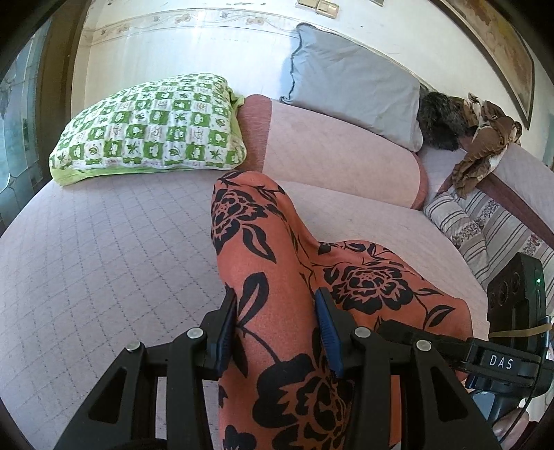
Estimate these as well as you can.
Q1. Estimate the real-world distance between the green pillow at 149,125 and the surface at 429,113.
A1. 106.7 centimeters

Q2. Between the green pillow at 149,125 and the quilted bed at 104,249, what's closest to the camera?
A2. The quilted bed

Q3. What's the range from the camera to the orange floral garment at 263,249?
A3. 12.1 centimeters

